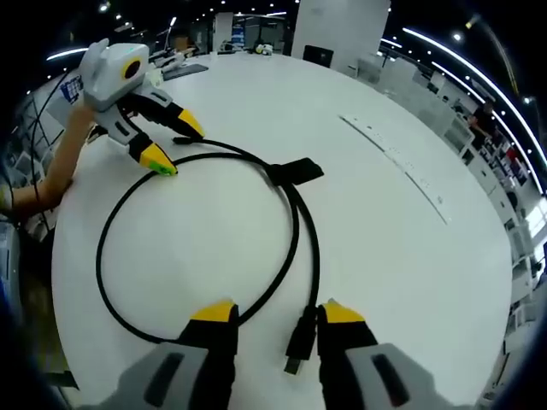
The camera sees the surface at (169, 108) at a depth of 16.8 cm.
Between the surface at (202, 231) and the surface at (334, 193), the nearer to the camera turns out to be the surface at (202, 231).
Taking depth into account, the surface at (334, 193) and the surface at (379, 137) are 22.1 cm apart.
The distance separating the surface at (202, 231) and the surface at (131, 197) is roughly 11.1 cm.
